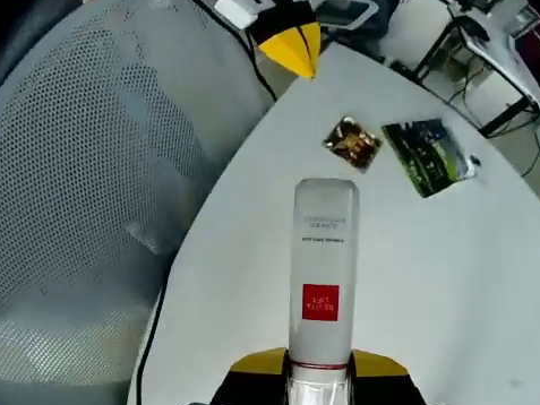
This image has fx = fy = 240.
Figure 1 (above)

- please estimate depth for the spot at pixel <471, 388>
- 16.5cm
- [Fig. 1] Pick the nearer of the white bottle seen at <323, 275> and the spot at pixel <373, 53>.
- The white bottle seen at <323, 275>
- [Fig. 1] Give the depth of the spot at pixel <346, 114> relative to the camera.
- 29.8cm
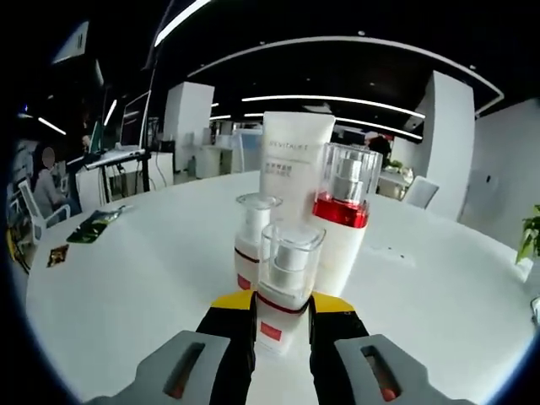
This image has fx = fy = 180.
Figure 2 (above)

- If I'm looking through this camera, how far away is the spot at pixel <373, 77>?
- 244.6cm
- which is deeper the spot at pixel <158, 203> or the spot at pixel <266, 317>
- The spot at pixel <158, 203>
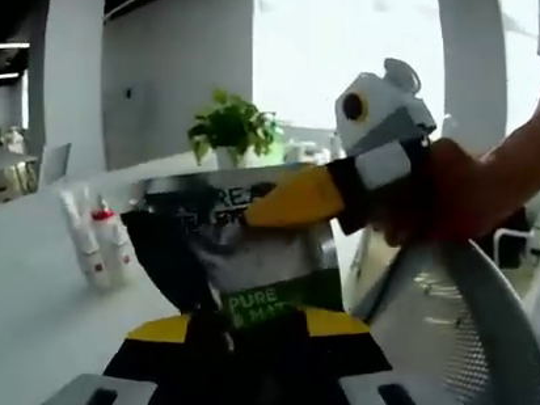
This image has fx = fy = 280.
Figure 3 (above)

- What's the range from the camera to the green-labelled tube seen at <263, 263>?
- 11.8cm
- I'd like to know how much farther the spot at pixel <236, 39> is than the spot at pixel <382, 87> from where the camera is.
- 224.2cm
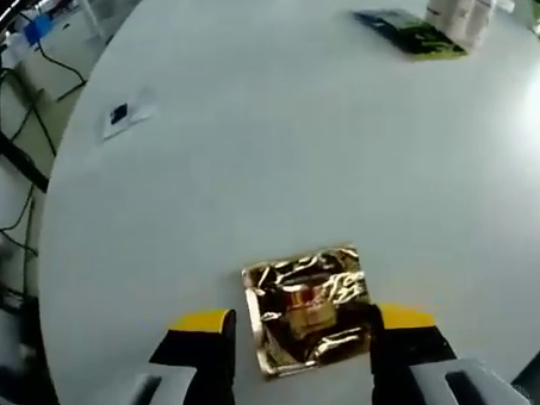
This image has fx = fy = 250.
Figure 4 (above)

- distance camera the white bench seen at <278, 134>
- 17.7cm
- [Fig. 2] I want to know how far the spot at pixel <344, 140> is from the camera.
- 449.5cm
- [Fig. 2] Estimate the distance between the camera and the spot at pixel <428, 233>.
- 40.5cm
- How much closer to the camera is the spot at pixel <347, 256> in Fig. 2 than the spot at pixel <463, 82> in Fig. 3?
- 168.0cm
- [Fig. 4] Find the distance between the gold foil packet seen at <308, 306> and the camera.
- 11.9cm
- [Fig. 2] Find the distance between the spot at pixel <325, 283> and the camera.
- 11.9cm
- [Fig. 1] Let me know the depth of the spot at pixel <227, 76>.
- 22.7cm
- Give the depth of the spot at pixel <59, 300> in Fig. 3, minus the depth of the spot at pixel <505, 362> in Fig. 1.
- 17.4cm
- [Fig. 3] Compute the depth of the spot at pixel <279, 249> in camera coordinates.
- 12.3cm
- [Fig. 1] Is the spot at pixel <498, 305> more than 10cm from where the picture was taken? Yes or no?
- Yes
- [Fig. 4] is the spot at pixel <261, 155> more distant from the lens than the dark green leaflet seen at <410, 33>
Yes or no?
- No
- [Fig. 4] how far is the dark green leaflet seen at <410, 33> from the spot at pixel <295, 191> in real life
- 27.7cm
